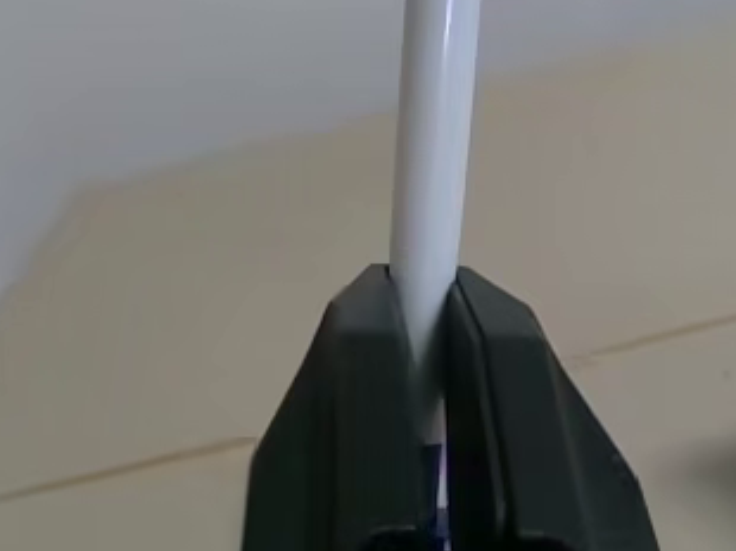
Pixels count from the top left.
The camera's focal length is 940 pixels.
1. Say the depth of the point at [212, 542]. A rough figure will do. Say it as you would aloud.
Fifteen inches.
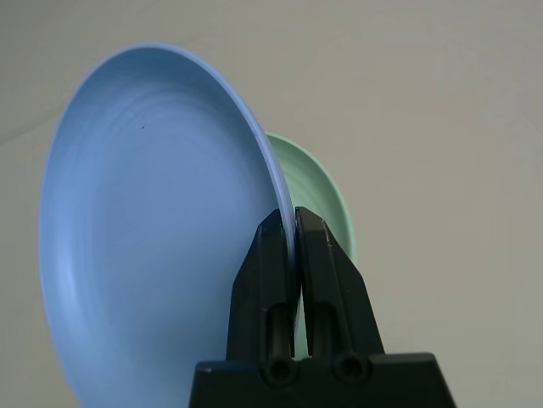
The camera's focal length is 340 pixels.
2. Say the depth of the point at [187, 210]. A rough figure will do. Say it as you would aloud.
Six inches.
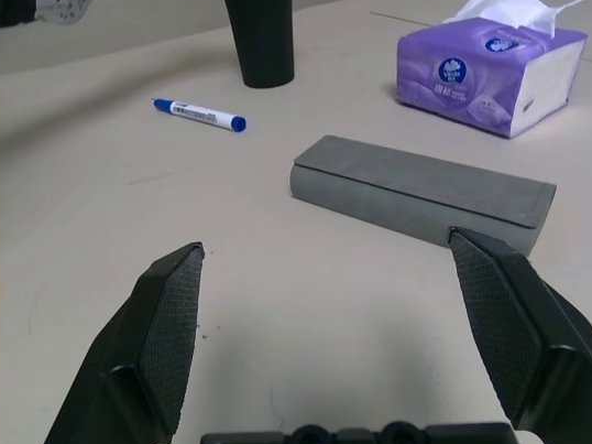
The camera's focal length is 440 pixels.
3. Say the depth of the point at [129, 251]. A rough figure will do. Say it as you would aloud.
Eleven inches.
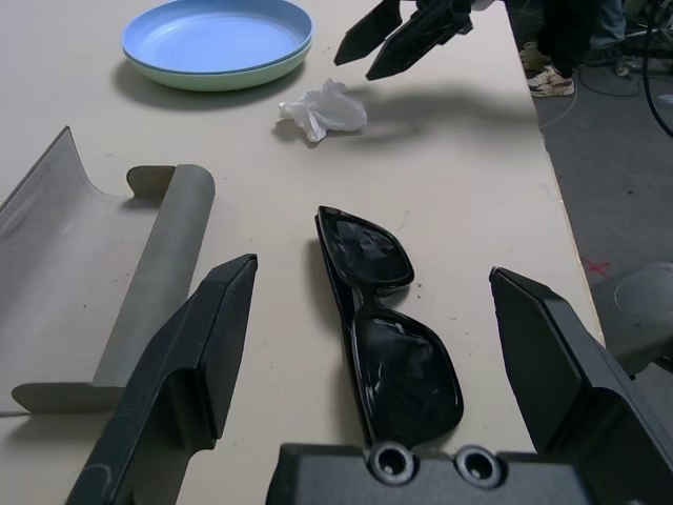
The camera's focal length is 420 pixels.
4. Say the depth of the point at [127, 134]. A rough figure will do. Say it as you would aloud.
Thirteen inches.
